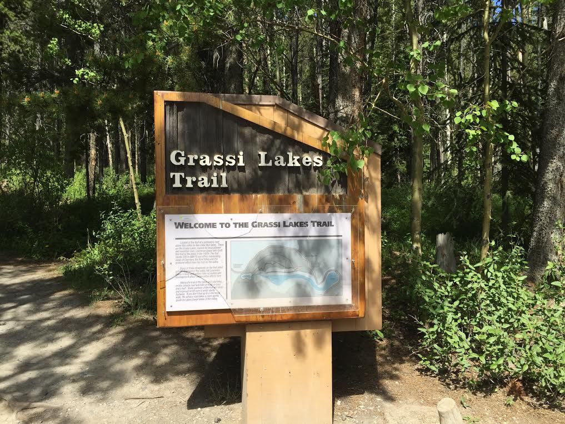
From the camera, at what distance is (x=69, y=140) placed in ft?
34.1

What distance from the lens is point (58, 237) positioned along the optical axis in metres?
11.0

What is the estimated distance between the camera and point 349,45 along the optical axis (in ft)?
18.4

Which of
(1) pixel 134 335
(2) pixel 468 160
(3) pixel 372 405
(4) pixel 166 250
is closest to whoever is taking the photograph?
(4) pixel 166 250

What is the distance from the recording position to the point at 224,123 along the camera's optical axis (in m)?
3.63

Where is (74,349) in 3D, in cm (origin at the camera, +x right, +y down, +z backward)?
(-270, 178, -560)

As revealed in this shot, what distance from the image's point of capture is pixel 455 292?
467cm

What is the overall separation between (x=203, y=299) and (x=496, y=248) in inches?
225

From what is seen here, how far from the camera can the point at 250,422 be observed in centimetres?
366

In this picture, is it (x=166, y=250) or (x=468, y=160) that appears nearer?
(x=166, y=250)

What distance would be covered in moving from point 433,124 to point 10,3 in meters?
11.7

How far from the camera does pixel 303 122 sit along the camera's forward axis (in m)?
3.78

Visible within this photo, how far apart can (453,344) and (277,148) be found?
106 inches

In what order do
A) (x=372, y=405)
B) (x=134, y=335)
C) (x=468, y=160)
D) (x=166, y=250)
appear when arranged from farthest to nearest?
(x=468, y=160), (x=134, y=335), (x=372, y=405), (x=166, y=250)

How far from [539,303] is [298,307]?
8.06ft

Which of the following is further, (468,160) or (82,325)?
(468,160)

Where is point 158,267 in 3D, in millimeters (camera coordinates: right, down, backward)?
(-1021, 451, -3541)

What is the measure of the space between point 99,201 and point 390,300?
426 inches

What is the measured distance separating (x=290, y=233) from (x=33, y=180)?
10216 millimetres

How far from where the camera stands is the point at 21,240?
36.1 feet

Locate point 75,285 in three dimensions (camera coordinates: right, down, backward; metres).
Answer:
(-3.81, 1.35, -7.96)

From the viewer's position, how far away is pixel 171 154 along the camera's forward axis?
3535mm

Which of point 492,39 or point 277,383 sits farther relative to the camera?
point 492,39
